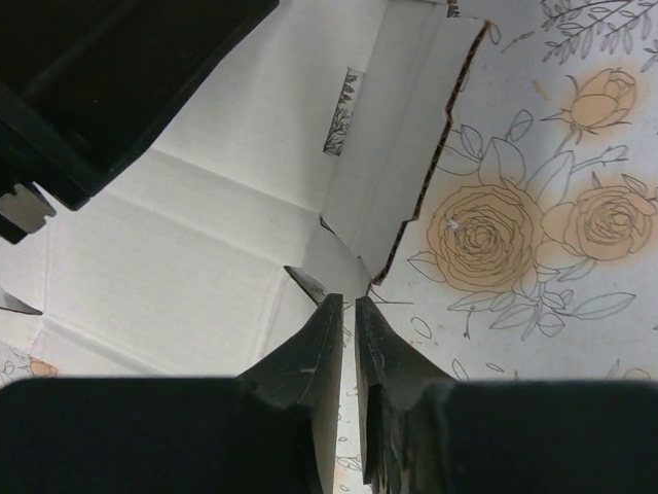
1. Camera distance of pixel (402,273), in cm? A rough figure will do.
17 centimeters
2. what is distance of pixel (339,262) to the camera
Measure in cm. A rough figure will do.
18 centimeters
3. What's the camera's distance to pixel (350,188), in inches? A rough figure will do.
7 inches
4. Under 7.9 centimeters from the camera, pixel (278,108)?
no
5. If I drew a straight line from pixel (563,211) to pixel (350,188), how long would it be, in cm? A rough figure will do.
7 centimeters
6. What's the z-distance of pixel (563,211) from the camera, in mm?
147 millimeters
